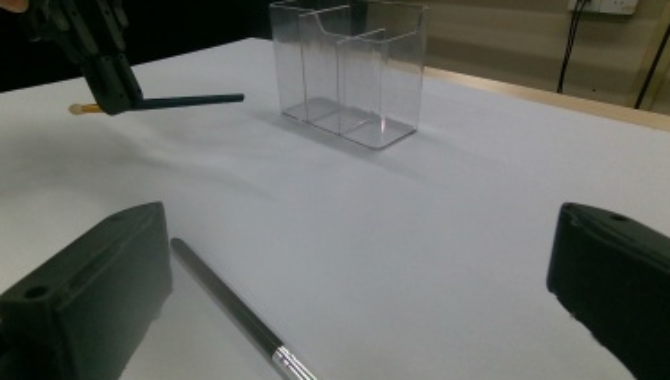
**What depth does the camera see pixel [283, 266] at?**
Approximately 20.8 cm.

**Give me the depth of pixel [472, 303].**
Approximately 18.3 cm.

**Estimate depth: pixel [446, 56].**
Approximately 153.9 cm.

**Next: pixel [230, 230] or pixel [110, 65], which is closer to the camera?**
Pixel [230, 230].

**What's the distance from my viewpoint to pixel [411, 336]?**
Approximately 17.0 cm.

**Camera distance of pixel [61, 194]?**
Approximately 27.5 cm.

